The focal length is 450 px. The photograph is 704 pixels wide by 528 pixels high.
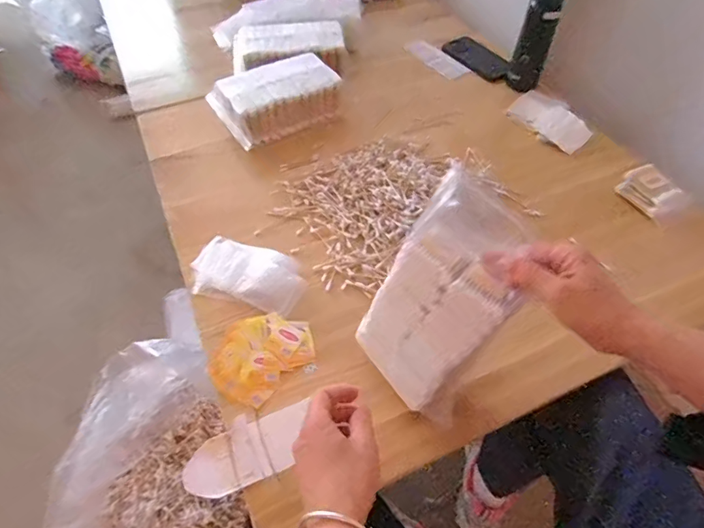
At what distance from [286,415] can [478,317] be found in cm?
25.7

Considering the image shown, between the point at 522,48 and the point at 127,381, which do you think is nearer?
the point at 522,48

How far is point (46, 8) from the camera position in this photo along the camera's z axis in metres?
1.713

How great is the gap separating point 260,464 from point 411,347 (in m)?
0.208

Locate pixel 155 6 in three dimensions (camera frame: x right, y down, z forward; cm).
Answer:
(-45.4, -59.4, 104.5)

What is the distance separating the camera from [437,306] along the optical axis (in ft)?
1.394

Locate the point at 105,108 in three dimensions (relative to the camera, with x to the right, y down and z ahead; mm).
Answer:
(-898, -565, 1651)

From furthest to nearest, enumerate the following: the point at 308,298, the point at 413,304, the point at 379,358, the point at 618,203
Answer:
the point at 618,203 → the point at 308,298 → the point at 379,358 → the point at 413,304

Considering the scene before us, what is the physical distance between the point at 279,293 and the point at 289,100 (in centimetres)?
33.9

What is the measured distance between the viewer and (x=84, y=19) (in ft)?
5.778

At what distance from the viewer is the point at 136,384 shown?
0.888 metres

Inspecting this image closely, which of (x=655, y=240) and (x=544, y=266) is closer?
(x=544, y=266)

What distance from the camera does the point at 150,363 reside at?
903 millimetres

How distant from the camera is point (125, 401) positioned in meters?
0.870

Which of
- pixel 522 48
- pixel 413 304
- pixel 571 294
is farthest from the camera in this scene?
pixel 522 48

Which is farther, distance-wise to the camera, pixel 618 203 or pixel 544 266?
pixel 618 203

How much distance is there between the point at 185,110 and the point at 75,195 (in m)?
0.933

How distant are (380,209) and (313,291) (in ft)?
0.528

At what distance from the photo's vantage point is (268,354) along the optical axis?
555 mm

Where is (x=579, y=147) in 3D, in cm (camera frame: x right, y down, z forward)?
(35.8, -18.4, 71.4)

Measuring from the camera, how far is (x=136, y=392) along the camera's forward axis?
0.884 m

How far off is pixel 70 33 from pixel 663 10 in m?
1.970

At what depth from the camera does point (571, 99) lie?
804 mm
